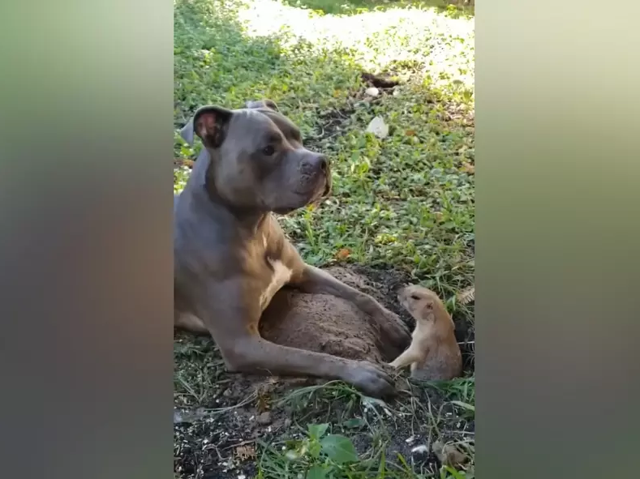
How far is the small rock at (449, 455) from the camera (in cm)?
128.0
